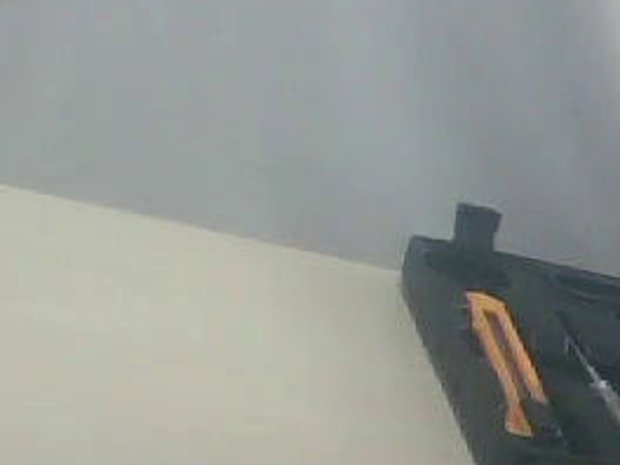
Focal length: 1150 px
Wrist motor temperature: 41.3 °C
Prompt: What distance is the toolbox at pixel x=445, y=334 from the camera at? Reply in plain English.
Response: It's 558 mm away.

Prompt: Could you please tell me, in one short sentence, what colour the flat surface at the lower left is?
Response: The surface is a pale cream colour.

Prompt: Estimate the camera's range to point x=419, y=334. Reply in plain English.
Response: I'd say 581 mm.

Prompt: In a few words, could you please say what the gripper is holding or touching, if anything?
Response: Nothing that can be seen

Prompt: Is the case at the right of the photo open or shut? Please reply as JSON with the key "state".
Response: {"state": "open"}

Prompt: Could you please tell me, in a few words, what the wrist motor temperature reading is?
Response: 41.3 °C

